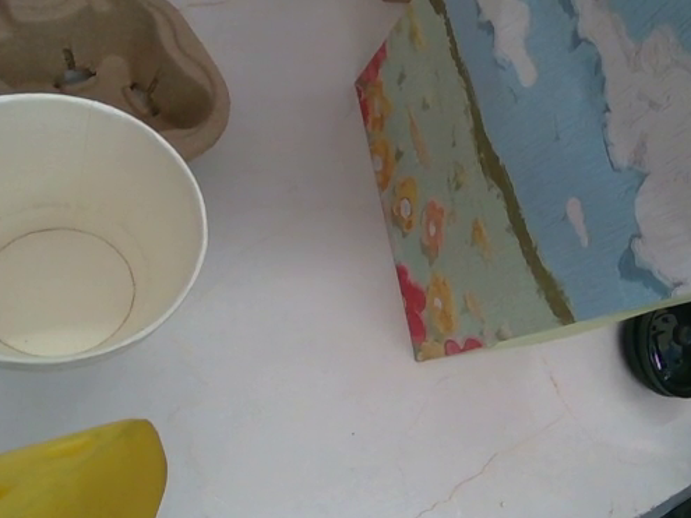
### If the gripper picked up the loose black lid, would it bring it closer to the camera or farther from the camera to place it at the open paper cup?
closer

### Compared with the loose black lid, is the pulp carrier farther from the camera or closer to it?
closer

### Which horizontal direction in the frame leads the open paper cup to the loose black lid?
right

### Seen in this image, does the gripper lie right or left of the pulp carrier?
right

